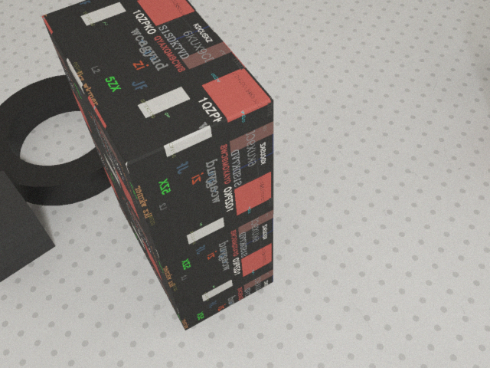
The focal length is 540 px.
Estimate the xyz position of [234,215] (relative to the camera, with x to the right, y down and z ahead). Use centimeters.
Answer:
(-0.5, 1.5, 26.7)

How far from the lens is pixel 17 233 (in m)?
0.344

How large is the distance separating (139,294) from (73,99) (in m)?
0.180

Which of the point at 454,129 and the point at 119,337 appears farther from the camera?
the point at 454,129

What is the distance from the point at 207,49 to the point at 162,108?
1.51 inches

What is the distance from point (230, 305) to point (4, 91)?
11.13 inches

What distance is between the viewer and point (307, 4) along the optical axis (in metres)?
0.523

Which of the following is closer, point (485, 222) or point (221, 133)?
point (221, 133)

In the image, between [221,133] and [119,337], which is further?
[119,337]

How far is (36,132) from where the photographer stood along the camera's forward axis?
1.443ft

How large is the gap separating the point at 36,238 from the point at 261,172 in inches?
7.28

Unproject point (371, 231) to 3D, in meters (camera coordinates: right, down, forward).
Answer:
(0.087, 0.032, 0.373)

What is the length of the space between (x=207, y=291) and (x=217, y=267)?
0.023 metres

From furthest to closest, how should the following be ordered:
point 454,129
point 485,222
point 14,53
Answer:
point 14,53 → point 454,129 → point 485,222

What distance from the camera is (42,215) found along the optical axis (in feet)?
1.286

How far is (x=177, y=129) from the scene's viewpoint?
209 millimetres

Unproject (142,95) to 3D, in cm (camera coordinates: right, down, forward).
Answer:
(-4.2, -3.6, 22.1)

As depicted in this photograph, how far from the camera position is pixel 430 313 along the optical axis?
33.7 centimetres

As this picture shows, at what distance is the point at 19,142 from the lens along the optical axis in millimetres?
427

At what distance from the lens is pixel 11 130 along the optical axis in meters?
0.415

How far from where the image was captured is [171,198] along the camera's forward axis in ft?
0.756

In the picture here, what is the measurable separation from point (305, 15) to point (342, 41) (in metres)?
0.050

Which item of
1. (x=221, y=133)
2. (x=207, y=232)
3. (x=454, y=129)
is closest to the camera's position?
(x=221, y=133)
